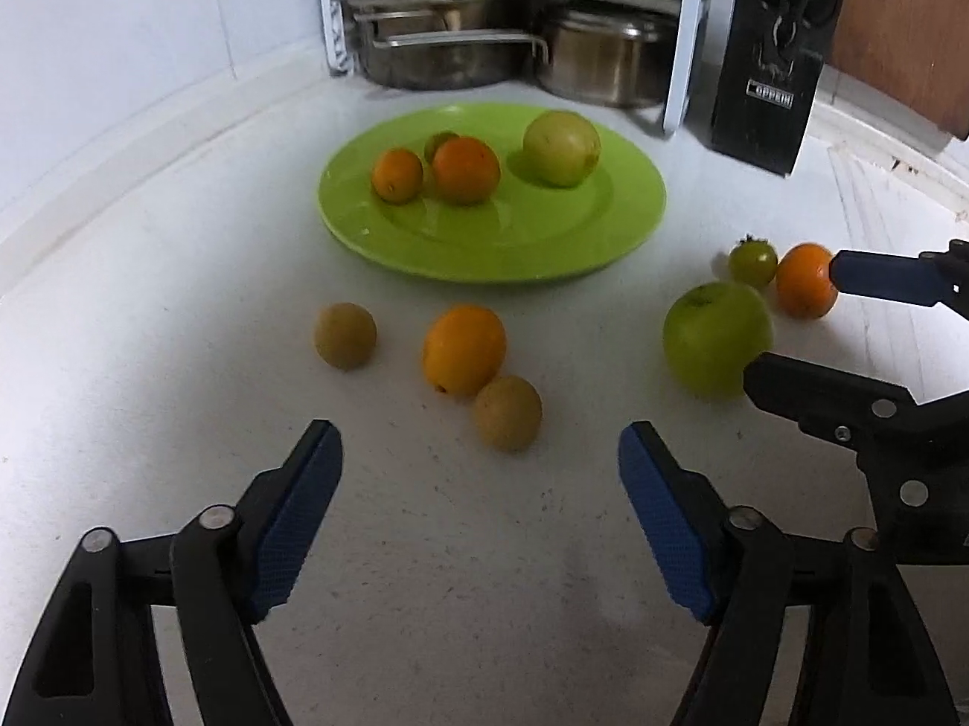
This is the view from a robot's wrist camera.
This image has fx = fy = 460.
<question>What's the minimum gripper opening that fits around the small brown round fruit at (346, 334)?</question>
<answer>about 27 mm</answer>
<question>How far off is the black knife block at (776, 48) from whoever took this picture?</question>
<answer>about 272 mm</answer>
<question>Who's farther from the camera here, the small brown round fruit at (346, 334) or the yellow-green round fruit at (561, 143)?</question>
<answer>the yellow-green round fruit</answer>
